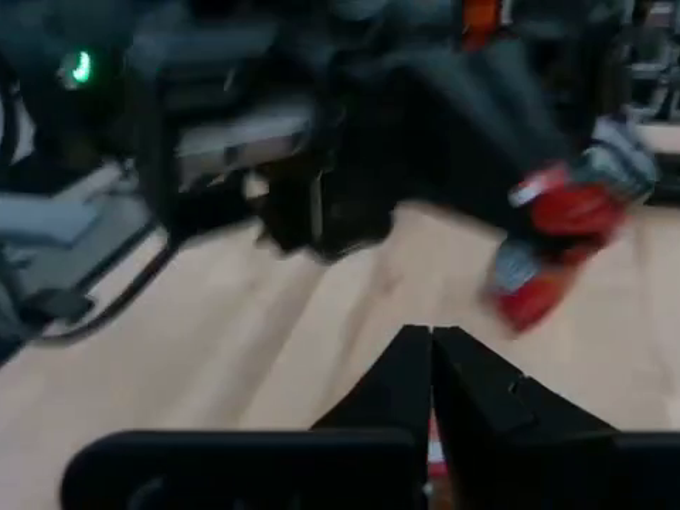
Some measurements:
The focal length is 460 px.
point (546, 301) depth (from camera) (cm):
13
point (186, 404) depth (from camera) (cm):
29
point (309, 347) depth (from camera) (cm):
31
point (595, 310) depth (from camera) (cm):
30
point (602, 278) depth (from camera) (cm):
32
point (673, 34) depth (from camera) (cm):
145
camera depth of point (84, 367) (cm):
32
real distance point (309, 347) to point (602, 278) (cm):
22
